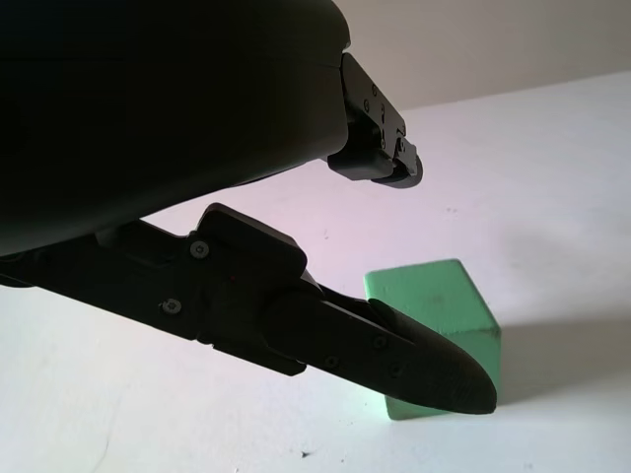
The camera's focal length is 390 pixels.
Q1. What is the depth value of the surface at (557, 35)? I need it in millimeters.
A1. about 428 millimeters

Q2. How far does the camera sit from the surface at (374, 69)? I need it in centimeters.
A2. about 48.0 centimeters

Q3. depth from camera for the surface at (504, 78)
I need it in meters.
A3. about 0.460 meters

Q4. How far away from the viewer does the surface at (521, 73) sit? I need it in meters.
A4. about 0.454 meters

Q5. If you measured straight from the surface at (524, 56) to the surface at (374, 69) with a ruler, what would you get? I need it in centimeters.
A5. about 17.2 centimeters

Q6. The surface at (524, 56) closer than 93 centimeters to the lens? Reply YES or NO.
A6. YES

